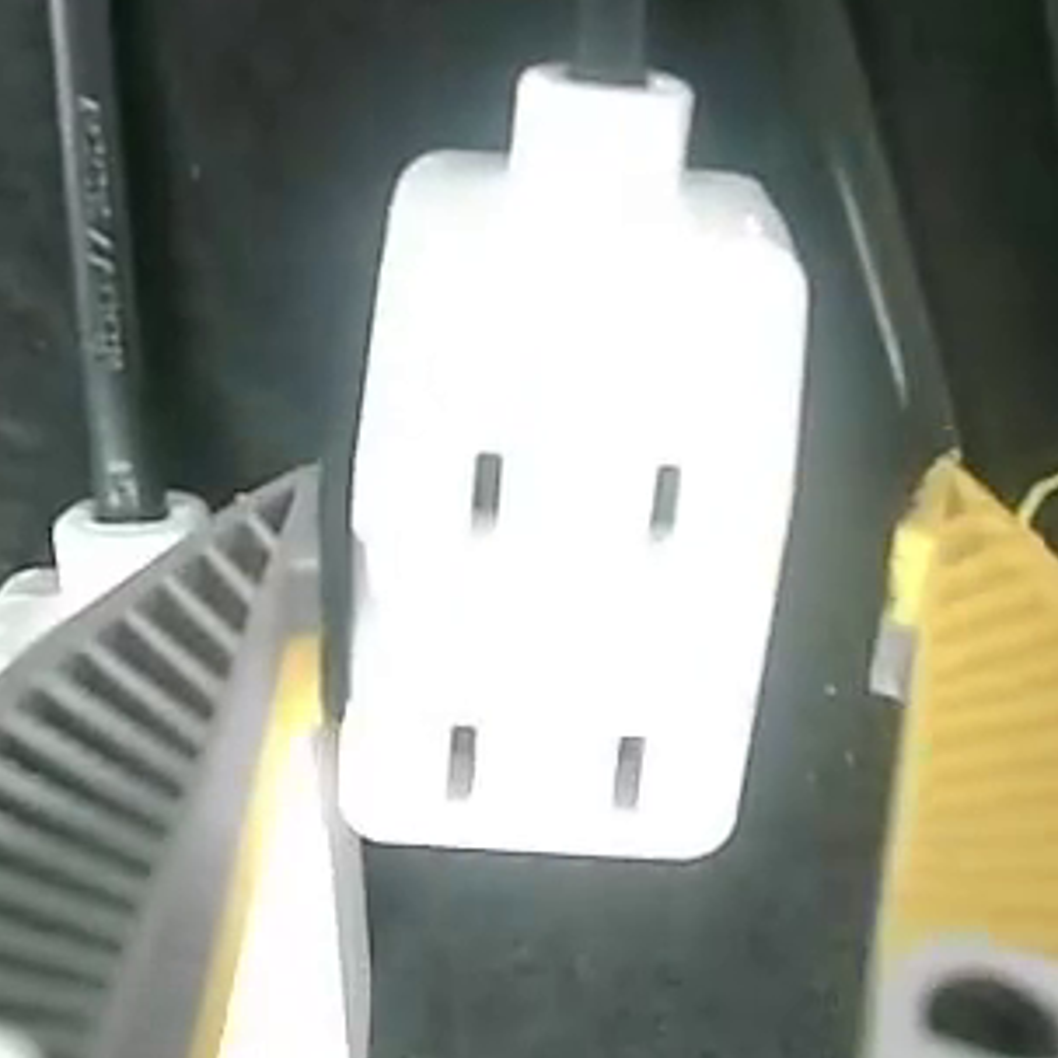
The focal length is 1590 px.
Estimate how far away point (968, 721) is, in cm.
10.0
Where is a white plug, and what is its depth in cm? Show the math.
Pixel: (584, 389)
Endpoints: (539, 851), (609, 86)
Span in pixels = sqrt((609 - 539)^2 + (851 - 86)^2) = 768 px
Actual span ≈ 5.1 cm
Depth = focal length * actual span / span in pixels = 1590 * 5.1 / 768 = 10.6 cm
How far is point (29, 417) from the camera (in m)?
0.124
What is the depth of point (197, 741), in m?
0.099
